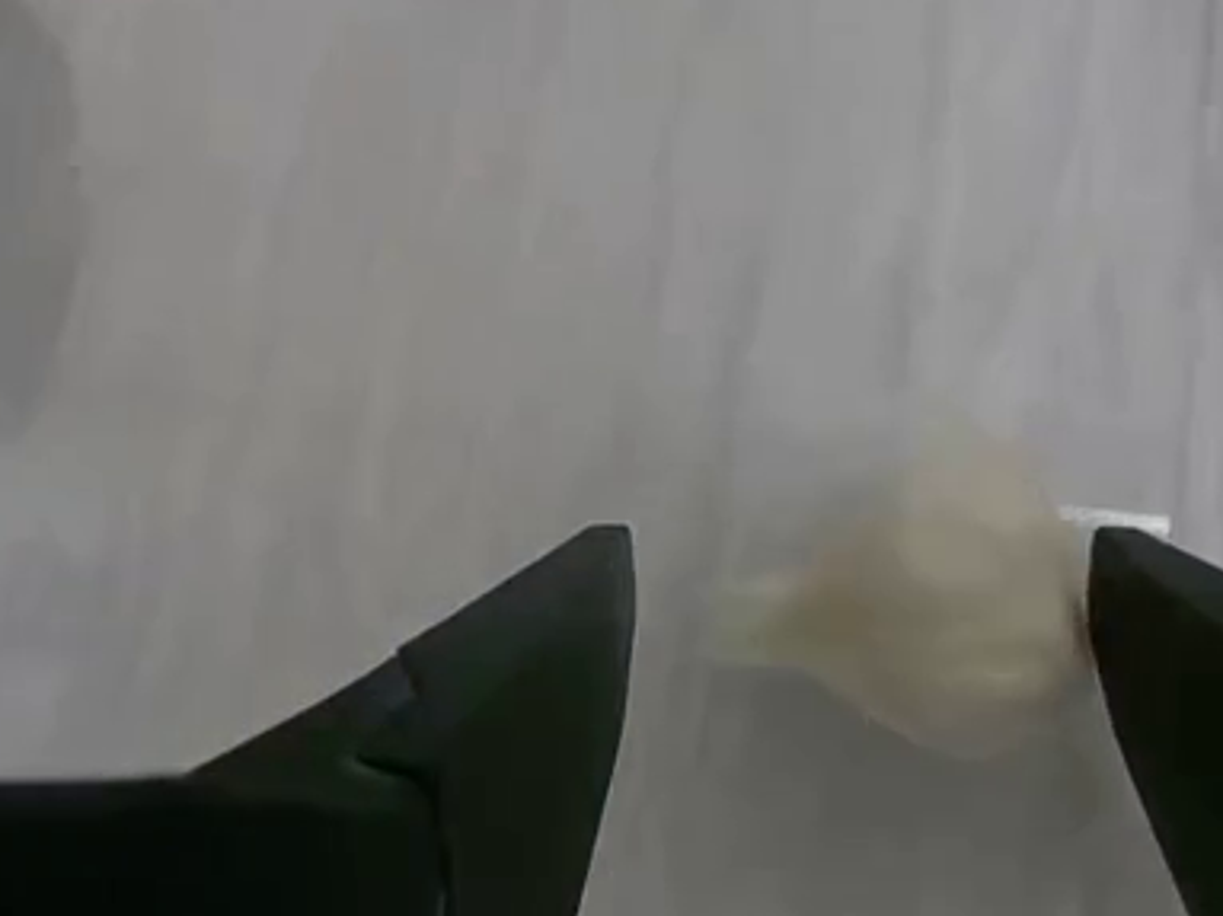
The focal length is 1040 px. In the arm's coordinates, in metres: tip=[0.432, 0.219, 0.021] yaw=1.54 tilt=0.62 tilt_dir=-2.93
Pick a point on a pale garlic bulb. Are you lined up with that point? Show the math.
Pale garlic bulb: at (921, 620)
Where the gripper would land if lowered straight down: (871, 562)
Offset right in the picture: about 0.005 m
Offset up in the picture: about -0.007 m
Picture right, in the arm's axes = (cos(yaw), sin(yaw)) = (cos(1.54), sin(1.54)) = (0.031, 1.000)
Picture up, in the arm's axes = (-sin(yaw), cos(yaw)) = (-1.000, 0.031)
Move = offset right * picture right + offset up * picture up = 0.005 * (0.031, 1.000) + (-0.007) * (-1.000, 0.031) = (0.007, 0.005) m
Target = tip + move = (0.432, 0.219) + (0.007, 0.005) = (0.439, 0.224) m
Length of the move = sqrt(0.007^2 + 0.005^2) = 0.009 m
Lined up (within 0.02 m)? 0.009 < 0.02, so yes
